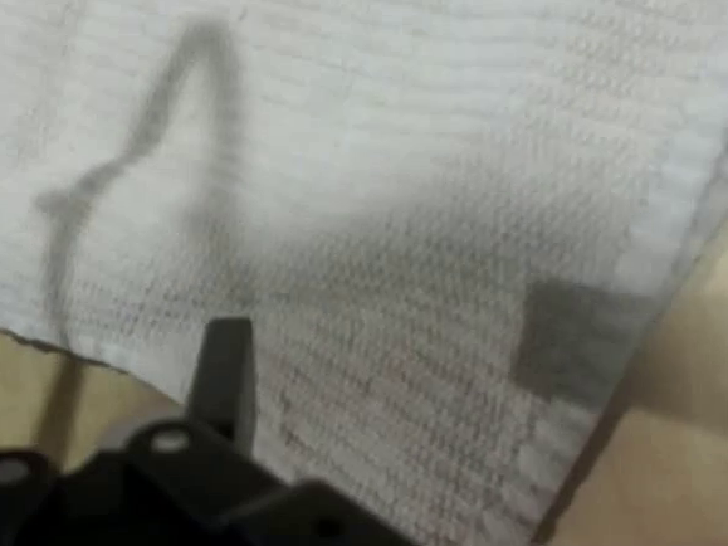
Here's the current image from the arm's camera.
Question: Camera-to-spot at pixel x=661, y=172 range?
Answer: Approx. 17.9 centimeters

Question: Would you say the spot at pixel x=118, y=495 or the spot at pixel x=457, y=430 is farther from the camera?
Answer: The spot at pixel x=457, y=430

Question: Taking depth into account, what's the distance between the spot at pixel x=118, y=495 and the spot at pixel x=661, y=172?
Answer: Approx. 12.0 centimeters

Question: What's the distance from my viewpoint to the spot at pixel x=225, y=176?
Answer: Approx. 22.8 centimeters

Question: How much distance separates the camera from the spot at pixel x=458, y=498?
Answer: Approx. 18.9 centimeters

Question: how far away is the spot at pixel x=379, y=510 from the camera in this shot
Answer: Approx. 19.5 centimeters

Question: What's the camera depth reading for the spot at pixel x=546, y=50?
Answer: Approx. 19.3 centimeters

Question: How far are the spot at pixel x=546, y=50 and the spot at pixel x=225, y=176 from each other?
Answer: Approx. 8.4 centimeters

